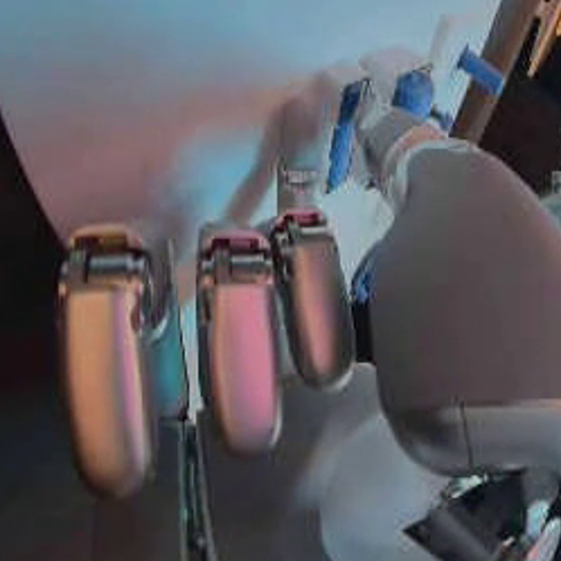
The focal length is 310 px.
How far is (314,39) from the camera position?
102 millimetres

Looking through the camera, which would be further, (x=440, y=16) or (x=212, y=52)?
(x=440, y=16)

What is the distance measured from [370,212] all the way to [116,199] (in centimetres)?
22.3

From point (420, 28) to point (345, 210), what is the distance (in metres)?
0.118

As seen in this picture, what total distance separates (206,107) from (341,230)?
16.2 cm

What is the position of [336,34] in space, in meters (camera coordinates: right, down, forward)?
(0.021, -0.082, 0.107)

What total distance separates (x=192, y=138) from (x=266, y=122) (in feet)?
0.108

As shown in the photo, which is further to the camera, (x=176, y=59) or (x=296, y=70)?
(x=296, y=70)

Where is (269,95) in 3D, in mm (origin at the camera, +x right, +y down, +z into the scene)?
(-6, -56, 106)

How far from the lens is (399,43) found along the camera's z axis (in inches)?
5.39

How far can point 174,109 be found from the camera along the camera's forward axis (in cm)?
8.5

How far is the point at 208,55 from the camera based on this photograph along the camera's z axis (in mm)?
80

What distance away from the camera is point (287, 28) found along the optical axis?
9.1cm

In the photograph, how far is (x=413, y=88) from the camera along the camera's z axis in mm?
124

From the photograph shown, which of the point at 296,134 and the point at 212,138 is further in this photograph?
the point at 296,134

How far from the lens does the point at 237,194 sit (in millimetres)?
129

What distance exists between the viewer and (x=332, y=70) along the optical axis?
11.7cm

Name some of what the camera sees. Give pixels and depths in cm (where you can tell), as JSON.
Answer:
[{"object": "board", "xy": [158, 37], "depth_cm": 6.8}, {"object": "peg", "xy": [350, 131]}]
